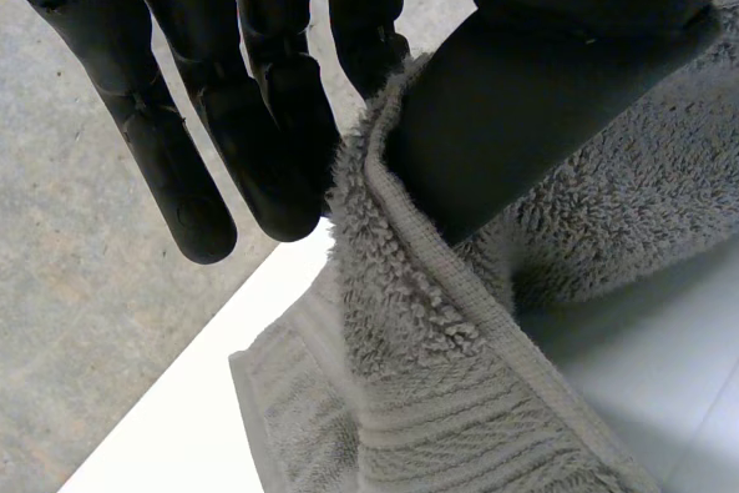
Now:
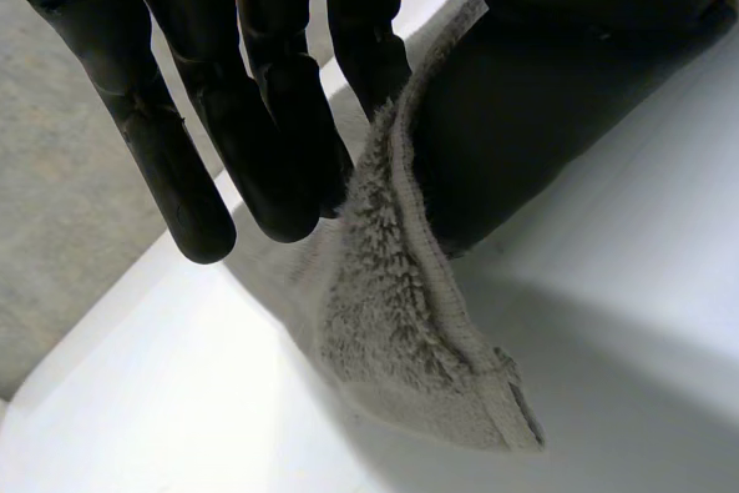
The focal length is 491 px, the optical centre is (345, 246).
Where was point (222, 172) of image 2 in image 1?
[244, 284]
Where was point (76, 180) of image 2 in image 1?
[96, 301]
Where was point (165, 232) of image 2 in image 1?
[185, 349]
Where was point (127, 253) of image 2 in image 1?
[146, 374]
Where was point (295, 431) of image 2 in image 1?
out of view
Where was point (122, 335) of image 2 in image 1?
[140, 473]
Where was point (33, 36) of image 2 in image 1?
[59, 164]
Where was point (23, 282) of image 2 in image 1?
[36, 411]
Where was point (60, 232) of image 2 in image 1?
[78, 356]
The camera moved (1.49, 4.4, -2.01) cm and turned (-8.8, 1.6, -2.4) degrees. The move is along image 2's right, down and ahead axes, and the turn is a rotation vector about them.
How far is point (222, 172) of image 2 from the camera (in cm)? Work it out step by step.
Same point in image 1: (244, 284)
Lens distortion: small
With the camera's turn undone = (244, 284) rotated by (8.8, -1.6, 2.4) degrees = (230, 204)
Disparity in y = 204 - 172 = 32 px
Pixels from centre = 204 - 246 = -42 px
Depth = (focal length · move down - pixels from centre · move ahead) / disparity = (491 · 4.4 - (-42) · (-2.01)) / 32 = (2160.4 - 84.42) / 32 = 2075.98 / 32 = 64.9 cm
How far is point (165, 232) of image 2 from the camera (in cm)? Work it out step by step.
Same point in image 1: (185, 349)
Lens distortion: small
With the camera's turn undone = (185, 349) rotated by (8.8, -1.6, 2.4) degrees = (170, 266)
Disparity in y = 266 - 232 = 34 px
Pixels from centre = 266 - 246 = 20 px
Depth = (focal length · move down - pixels from centre · move ahead) / disparity = (491 · 4.4 - 20 · (-2.01)) / 34 = (2160.4 - (-40.2)) / 34 = 2200.6 / 34 = 64.7 cm
